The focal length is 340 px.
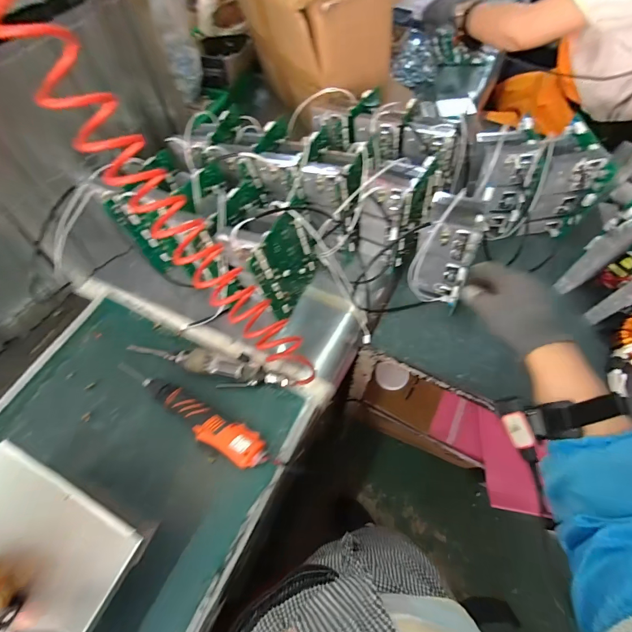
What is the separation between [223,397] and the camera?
1.900 feet

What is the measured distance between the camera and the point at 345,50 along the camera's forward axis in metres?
0.668

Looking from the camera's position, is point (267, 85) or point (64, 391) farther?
point (267, 85)

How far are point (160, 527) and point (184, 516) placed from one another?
0.121 ft

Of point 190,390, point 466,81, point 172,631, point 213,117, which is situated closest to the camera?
point 172,631

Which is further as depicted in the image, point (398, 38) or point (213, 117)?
point (398, 38)

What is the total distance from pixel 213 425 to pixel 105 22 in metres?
0.655

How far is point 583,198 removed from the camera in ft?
2.037

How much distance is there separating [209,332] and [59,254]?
1.041 ft

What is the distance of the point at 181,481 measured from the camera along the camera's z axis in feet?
1.696

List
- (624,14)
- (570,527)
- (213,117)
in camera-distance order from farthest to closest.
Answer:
1. (624,14)
2. (213,117)
3. (570,527)

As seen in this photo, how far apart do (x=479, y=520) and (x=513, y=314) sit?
3.350 ft

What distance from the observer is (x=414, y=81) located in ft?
3.311

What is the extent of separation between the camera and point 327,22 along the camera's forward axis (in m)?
0.623

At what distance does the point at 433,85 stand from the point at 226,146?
2.378 feet

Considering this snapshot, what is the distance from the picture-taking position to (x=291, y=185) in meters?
0.594

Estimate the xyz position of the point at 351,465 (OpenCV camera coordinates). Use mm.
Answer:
(126, 525, 1179)

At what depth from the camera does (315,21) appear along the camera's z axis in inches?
24.62

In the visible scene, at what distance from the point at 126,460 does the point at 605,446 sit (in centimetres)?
61.7

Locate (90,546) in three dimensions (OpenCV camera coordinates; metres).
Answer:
(-0.309, 0.316, 0.458)

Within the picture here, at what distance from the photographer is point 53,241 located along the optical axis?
0.616m

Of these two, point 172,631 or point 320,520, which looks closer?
point 172,631

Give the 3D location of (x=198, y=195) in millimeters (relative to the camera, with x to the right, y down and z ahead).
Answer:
(-205, -210, 586)
